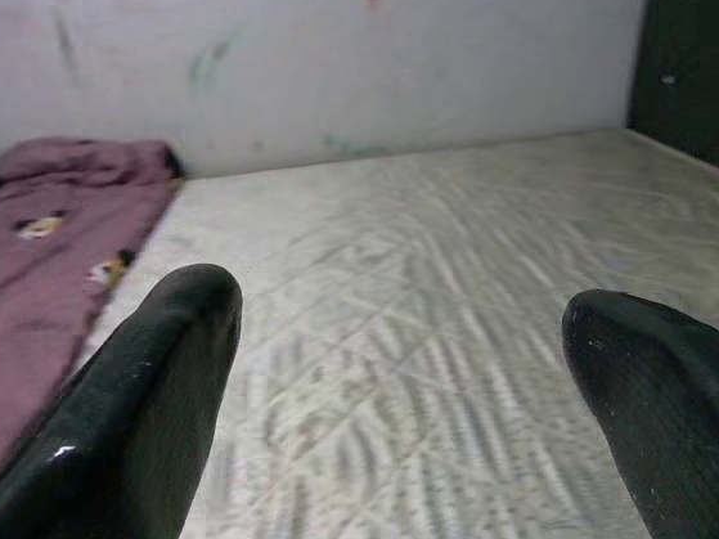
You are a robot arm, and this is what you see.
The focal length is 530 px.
what is distance of the spot at pixel (643,430) to the camera
[cm]
=> 7.6 cm
Please verify whether the lens is less than 51 cm from the spot at pixel (160,245). (Y/N)
=> N
Report the depth value at the spot at pixel (230,295). [cm]
=> 9.9 cm
Check which of the spot at pixel (629,230) and the spot at pixel (454,188) is farther from the camera.
=> the spot at pixel (454,188)
Of the spot at pixel (684,498) and the spot at pixel (223,449), which sits deeper in the scene?
=> the spot at pixel (223,449)
